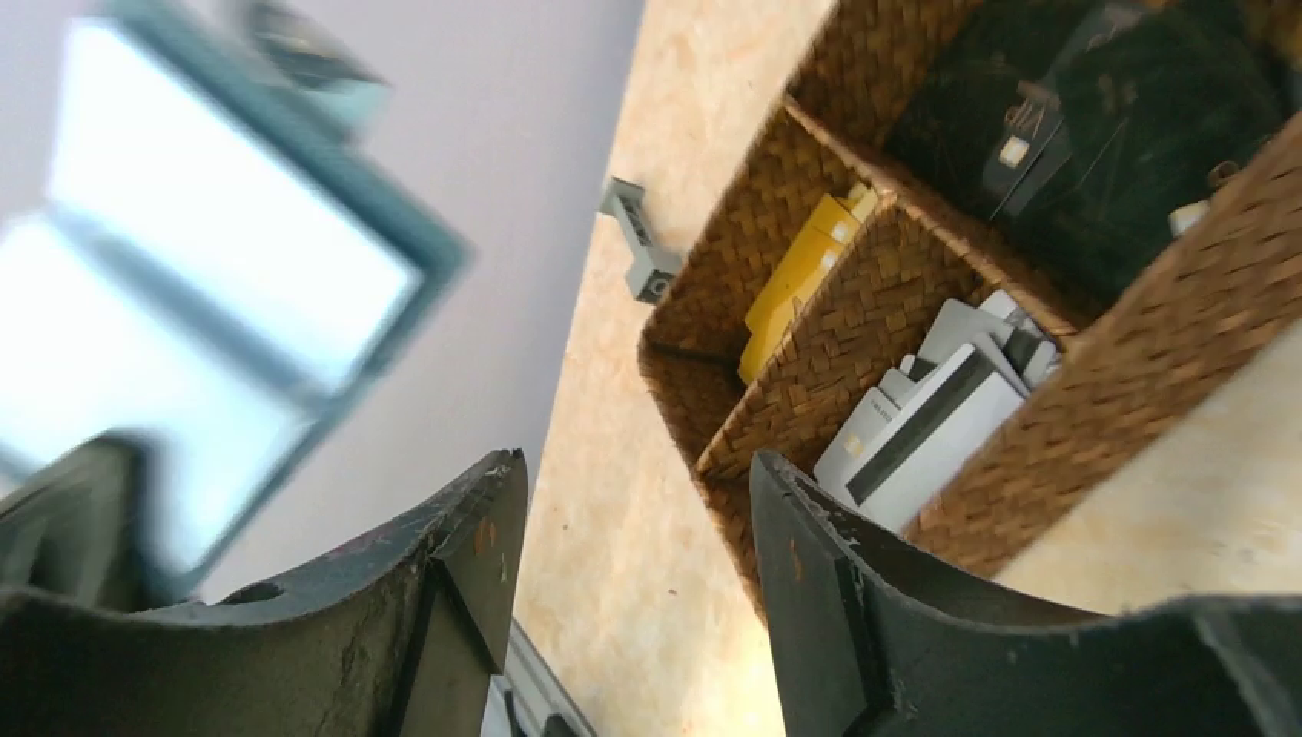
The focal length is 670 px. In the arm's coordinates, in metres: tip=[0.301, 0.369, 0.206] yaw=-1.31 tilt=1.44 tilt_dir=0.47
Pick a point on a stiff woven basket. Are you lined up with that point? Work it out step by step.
Stiff woven basket: pixel (1209, 306)
Spot straight below the gripper: (1066, 553)
Gap right in the picture ≈ 0.078 m
Gap up in the picture ≈ 0.047 m
Picture right, in the arm's axes = (cos(yaw), sin(yaw)) = (cos(-1.31), sin(-1.31)) = (0.258, -0.966)
Picture up, in the arm's axes = (-sin(yaw), cos(yaw)) = (0.966, 0.258)
Move = gap right × picture right + gap up × picture up = 0.078 × (0.258, -0.966) + 0.047 × (0.966, 0.258) = (0.066, -0.063) m
New position = tip + move = (0.301, 0.369) + (0.066, -0.063) = (0.367, 0.306) m
Length of the move = √(0.066² + (-0.063)²) = 0.091 m
Lined up (within 0.02 m)? 0.091 ≥ 0.02, so no
